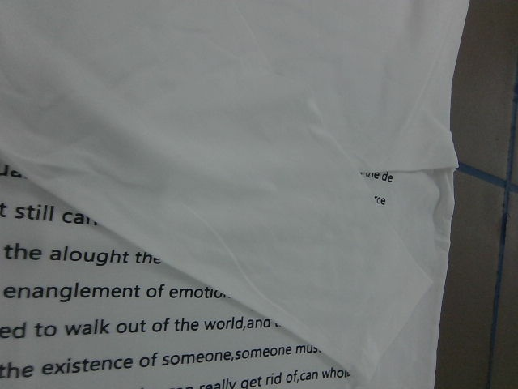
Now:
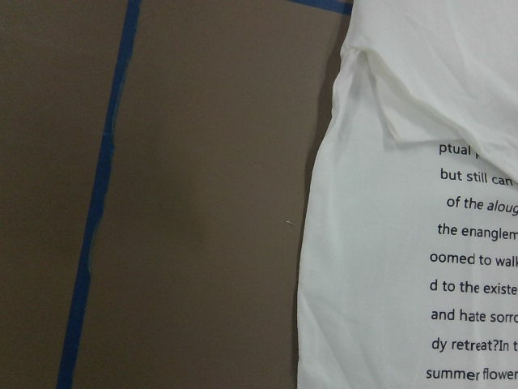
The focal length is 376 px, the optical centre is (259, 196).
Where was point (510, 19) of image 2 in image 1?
out of view
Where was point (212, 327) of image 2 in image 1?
out of view
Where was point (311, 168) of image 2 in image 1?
out of view
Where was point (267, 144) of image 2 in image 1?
out of view
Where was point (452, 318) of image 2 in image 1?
out of view
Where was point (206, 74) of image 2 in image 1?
out of view
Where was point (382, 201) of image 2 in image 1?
out of view
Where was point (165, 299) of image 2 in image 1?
out of view
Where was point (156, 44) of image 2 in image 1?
out of view
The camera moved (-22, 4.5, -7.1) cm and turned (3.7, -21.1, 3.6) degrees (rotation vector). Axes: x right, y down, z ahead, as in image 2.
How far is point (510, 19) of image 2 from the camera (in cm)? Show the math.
Match in image 1: out of view, so can't triangulate
Depth ≈ 33.0 cm
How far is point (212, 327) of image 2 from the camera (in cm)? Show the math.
Match in image 1: out of view, so can't triangulate
Depth ≈ 27.0 cm
